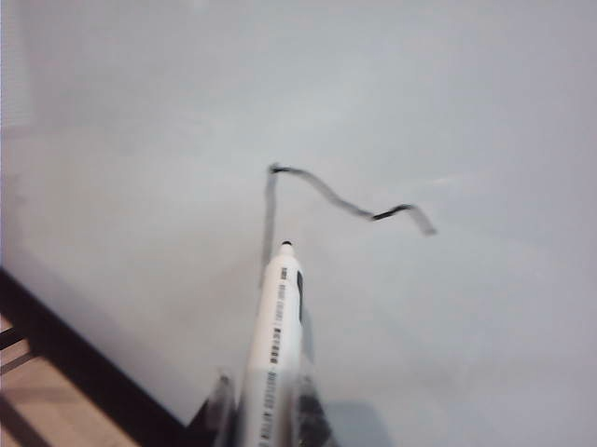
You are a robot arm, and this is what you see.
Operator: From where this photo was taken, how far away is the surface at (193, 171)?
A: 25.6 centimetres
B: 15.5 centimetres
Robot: A
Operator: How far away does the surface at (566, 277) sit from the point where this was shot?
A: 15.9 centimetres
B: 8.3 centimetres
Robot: A
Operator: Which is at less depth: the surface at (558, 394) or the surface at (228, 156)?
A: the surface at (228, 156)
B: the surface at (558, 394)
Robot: B
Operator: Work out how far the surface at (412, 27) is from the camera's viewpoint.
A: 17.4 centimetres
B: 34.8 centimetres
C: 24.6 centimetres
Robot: A
